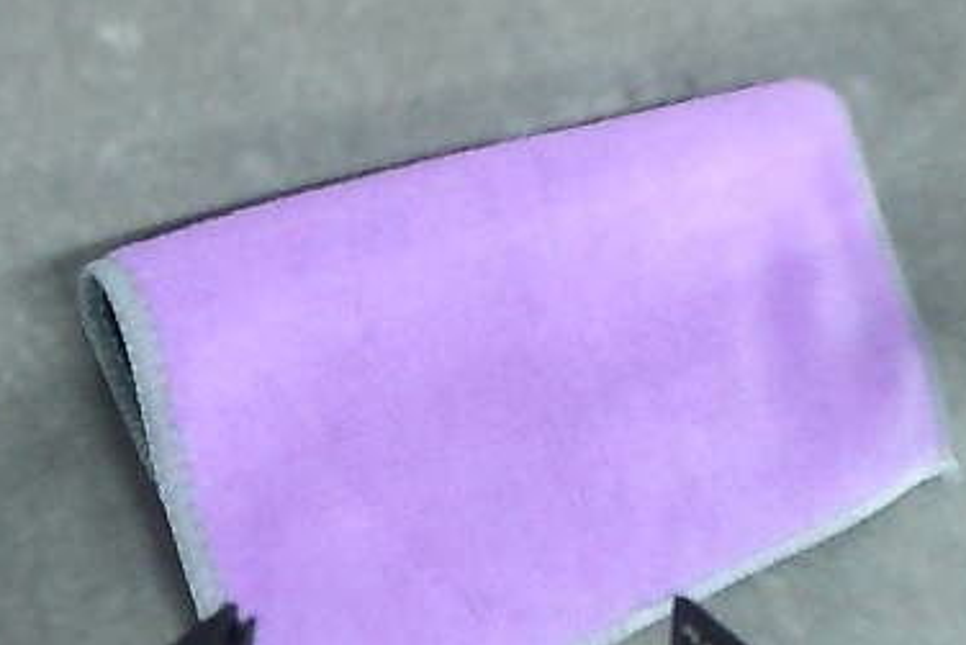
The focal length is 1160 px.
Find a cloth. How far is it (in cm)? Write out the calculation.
Location: (461, 407)
Edge pixels: (444, 158), (611, 641)
Apparent size = sqrt((611 - 444)^2 + (641 - 158)^2) = 511 px
Actual size ≈ 13.0 cm
Distance from the camera = focal length * actual size / apparent size = 1160 * 13.0 / 511 = 29.5 cm
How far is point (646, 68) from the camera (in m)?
0.365
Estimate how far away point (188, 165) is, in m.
0.289
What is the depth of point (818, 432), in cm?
34.0
